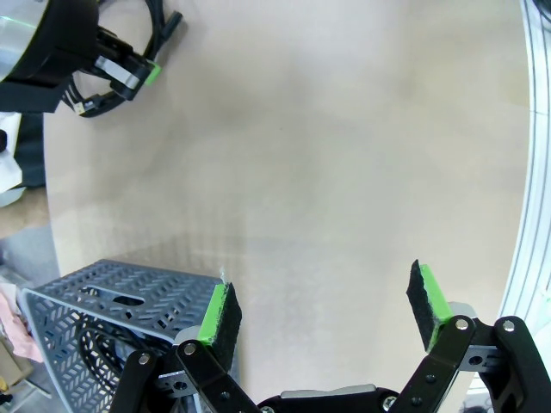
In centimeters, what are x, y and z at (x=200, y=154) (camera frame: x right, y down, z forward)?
(-7.7, -5.8, 30.7)

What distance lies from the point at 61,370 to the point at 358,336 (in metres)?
0.372

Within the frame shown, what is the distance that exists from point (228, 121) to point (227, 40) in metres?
0.085

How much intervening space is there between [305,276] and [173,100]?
22.8cm

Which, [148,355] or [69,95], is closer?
[148,355]

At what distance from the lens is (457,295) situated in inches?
11.19

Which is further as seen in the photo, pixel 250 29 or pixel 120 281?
pixel 120 281

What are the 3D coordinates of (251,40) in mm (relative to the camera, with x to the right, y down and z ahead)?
(-24, -166, 271)

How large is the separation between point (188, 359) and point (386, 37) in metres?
0.291

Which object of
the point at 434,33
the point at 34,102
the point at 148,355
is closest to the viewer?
the point at 148,355

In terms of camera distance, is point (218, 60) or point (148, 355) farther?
point (218, 60)

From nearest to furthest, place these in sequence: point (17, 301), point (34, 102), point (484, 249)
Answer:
point (34, 102)
point (484, 249)
point (17, 301)

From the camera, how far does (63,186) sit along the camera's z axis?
357 mm

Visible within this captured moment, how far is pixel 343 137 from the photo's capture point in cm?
27.6

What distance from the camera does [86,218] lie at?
35.9cm

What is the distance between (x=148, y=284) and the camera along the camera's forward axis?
0.304 metres

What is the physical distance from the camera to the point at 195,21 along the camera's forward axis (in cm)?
27.6

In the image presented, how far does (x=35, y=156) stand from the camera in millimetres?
375

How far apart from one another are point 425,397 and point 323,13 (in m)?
0.301

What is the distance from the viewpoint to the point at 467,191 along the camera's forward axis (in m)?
0.261

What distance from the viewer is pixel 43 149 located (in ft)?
1.242

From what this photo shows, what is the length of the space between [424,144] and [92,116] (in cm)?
35.7

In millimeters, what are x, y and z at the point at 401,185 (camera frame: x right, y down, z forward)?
(116, -24, 274)
